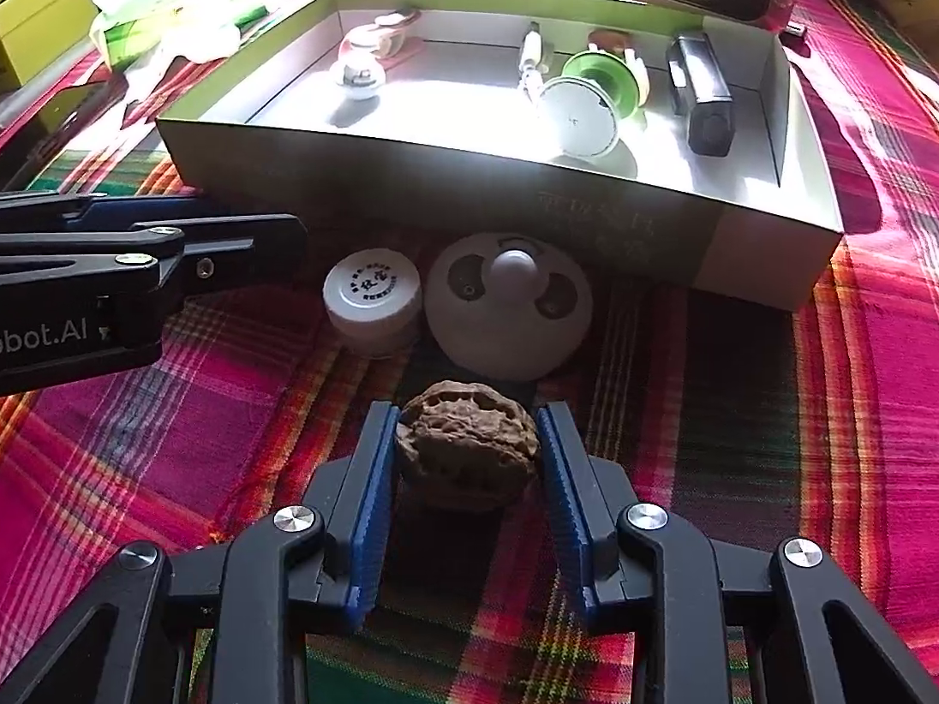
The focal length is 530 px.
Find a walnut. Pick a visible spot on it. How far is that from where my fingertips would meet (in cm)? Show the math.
Where the fingertips would meet: pixel (466, 430), depth ≈ 12.9 cm
Walnut: pixel (468, 454), depth ≈ 10.4 cm
Forward = object depth - fingertip depth = 10.4 - 12.9 = -2.5 cm
Right of the fingertips ≈ 0.0 cm
Down from the fingertips ≈ -0.2 cm
Total distance = √(forward² + right² + down²) = √((-2.5)² + 0.0² + (-0.2)²) = 2.5 cm
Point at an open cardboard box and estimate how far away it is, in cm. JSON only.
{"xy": [768, 259], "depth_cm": 13.2}
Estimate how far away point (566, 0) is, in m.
0.231
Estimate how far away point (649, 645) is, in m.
0.054
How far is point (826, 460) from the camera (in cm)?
11.3
